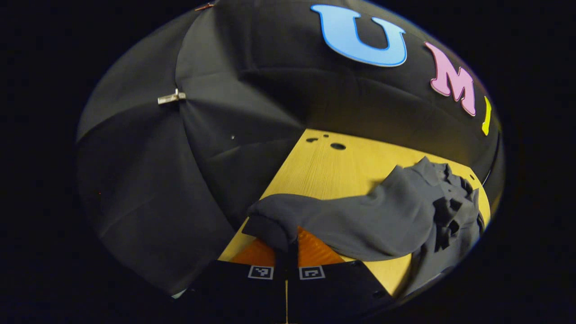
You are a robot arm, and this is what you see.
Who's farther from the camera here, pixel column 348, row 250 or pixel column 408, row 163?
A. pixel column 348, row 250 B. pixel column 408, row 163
B
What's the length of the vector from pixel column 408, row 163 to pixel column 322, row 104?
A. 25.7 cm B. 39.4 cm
B
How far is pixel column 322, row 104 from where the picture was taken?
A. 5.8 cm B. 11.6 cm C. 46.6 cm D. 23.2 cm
C
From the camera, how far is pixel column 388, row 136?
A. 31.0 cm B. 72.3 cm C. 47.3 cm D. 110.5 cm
C
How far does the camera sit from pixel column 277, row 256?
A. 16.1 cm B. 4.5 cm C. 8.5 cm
C
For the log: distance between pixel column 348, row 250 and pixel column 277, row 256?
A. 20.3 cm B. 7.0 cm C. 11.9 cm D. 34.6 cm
C
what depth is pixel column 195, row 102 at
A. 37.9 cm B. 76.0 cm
A
